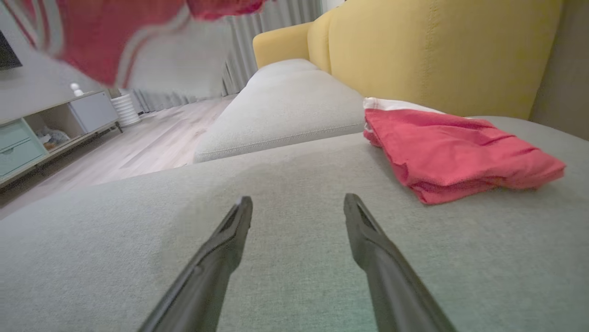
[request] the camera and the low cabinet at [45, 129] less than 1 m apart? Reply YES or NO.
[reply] NO.
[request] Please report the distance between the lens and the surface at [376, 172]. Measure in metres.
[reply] Approximately 0.281 m.
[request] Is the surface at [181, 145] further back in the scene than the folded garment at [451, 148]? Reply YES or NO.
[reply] YES.
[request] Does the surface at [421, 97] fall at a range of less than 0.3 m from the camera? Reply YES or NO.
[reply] NO.
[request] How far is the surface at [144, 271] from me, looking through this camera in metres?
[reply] Approximately 0.213 m.
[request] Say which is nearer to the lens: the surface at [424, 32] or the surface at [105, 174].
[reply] The surface at [424, 32].
